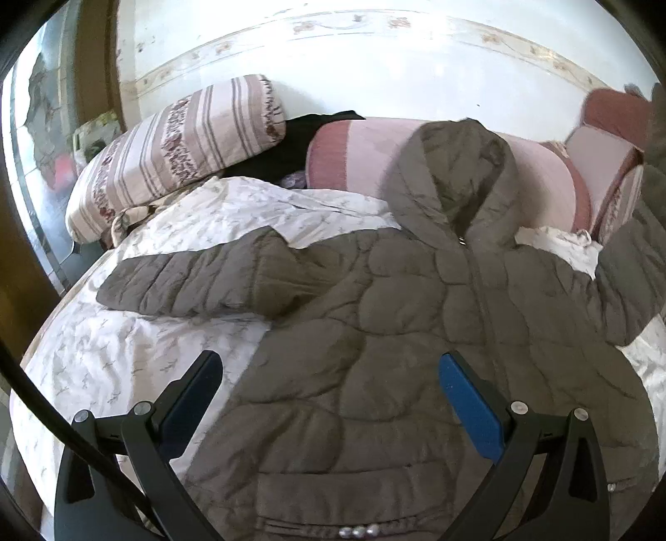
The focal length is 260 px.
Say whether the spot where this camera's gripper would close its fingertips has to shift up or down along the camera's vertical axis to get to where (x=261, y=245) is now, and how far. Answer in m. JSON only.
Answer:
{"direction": "up", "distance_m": 0.079}

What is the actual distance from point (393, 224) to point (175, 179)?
1.795 ft

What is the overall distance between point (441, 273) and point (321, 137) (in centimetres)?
47.5

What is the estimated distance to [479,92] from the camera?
57.1 centimetres

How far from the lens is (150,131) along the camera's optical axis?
50.7cm

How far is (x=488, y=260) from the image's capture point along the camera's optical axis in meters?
0.326

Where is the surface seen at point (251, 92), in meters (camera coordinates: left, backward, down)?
(0.200, -0.493, -0.462)

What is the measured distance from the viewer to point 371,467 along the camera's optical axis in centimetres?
14.9

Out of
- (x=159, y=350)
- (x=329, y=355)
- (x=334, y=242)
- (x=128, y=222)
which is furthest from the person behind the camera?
(x=128, y=222)

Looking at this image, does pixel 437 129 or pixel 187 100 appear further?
pixel 187 100

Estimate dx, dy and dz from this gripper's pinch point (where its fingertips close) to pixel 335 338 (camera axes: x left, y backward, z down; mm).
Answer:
(-4, -113, 24)

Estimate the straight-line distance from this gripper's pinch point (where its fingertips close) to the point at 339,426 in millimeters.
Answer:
94

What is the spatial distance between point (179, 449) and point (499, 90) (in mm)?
1040

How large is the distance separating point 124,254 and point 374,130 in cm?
66.8

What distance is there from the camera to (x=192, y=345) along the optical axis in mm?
272

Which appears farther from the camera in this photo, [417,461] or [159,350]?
[159,350]

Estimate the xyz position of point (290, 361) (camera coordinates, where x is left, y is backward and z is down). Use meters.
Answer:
(0.038, -0.226, 0.076)

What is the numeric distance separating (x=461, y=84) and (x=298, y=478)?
3.236 ft

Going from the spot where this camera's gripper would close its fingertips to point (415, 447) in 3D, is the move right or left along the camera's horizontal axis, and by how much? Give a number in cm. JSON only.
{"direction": "right", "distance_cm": 6.4}

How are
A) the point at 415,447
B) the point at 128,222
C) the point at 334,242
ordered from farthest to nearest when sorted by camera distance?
the point at 128,222 → the point at 334,242 → the point at 415,447

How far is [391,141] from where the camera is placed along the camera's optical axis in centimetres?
52.5

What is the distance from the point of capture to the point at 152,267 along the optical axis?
0.378 metres

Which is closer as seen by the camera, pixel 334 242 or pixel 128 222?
pixel 334 242

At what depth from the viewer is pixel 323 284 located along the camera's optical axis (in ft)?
1.013

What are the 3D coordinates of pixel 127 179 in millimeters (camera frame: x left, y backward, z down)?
(539, -478, -259)

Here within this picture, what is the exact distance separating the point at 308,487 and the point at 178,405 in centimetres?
13.1

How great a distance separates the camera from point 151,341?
26.9 centimetres
